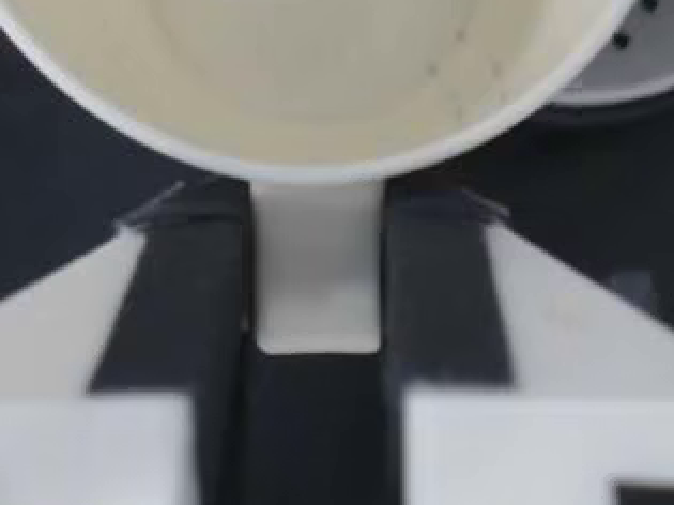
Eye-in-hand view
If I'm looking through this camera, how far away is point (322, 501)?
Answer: The depth is 285 millimeters.
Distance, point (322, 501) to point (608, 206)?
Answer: 86 millimeters or so.
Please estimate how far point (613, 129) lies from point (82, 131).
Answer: Approximately 113 millimeters.
